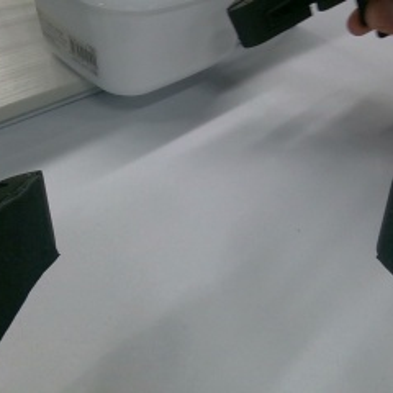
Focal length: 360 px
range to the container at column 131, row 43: 19.6 centimeters.
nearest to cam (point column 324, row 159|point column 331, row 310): Point column 331, row 310.
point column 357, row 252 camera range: 18.2 centimeters.
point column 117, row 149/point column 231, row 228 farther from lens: Point column 117, row 149.
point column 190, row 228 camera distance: 18.1 centimeters.
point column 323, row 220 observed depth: 19.4 centimeters.
